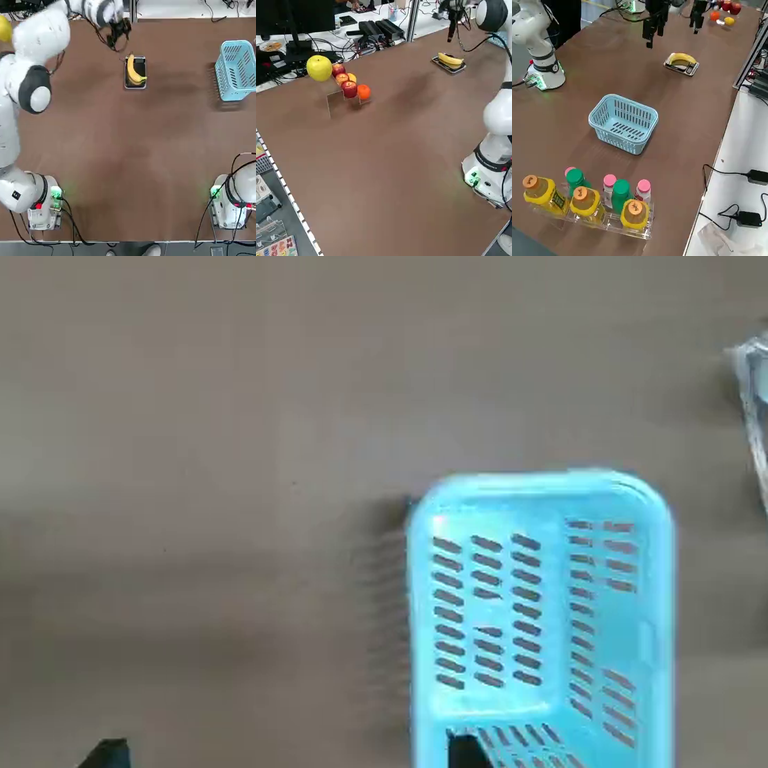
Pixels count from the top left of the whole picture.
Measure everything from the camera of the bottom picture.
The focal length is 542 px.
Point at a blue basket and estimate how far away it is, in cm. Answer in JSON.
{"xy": [538, 633], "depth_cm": 55.8}
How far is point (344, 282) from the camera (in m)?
0.538
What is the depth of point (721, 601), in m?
0.562
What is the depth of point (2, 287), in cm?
54.0
